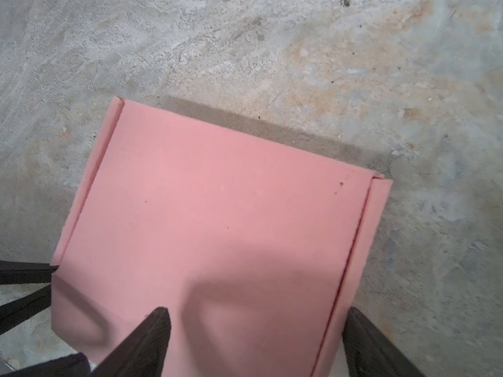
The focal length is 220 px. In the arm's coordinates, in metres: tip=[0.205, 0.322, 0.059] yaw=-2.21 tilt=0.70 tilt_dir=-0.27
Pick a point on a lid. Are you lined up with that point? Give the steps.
Lid: pixel (220, 219)
Spot straight below the gripper: (251, 317)
Offset right in the image ≈ -0.015 m
Offset up in the image ≈ 0.040 m
Image right, in the arm's axes = (cos(yaw), sin(yaw)) = (cos(-2.21), sin(-2.21)) = (-0.597, -0.803)
Image up, in the arm's axes = (-sin(yaw), cos(yaw)) = (0.803, -0.597)
Move = offset right * image right + offset up * image up = -0.015 * (-0.597, -0.803) + 0.040 * (0.803, -0.597) = (0.041, -0.012) m
New position = tip + move = (0.205, 0.322) + (0.041, -0.012) = (0.246, 0.310) m
Distance to move = sqrt(0.041^2 + (-0.012)^2) = 0.043 m
Lined up (within 0.02 m)? 0.043 >= 0.02, so no
